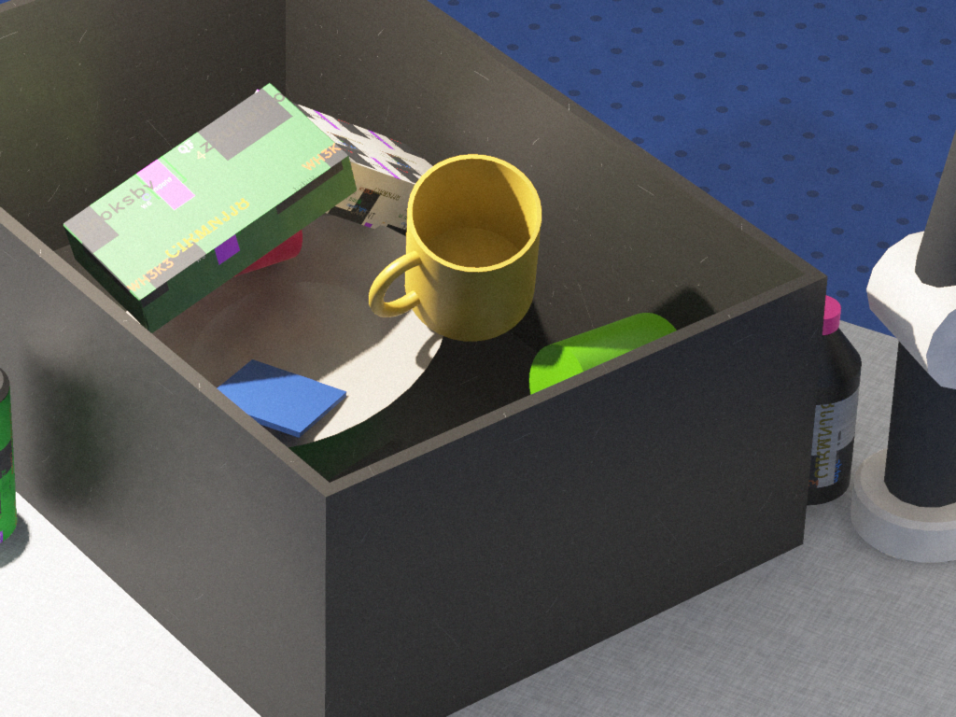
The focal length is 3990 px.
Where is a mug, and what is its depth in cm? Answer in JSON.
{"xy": [467, 249], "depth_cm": 269.3}
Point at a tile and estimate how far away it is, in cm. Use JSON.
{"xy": [280, 397], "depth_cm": 264.1}
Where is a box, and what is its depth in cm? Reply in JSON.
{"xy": [210, 207], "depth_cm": 263.1}
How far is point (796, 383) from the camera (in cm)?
261.3
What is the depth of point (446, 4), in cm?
446.9
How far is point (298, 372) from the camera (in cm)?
269.2
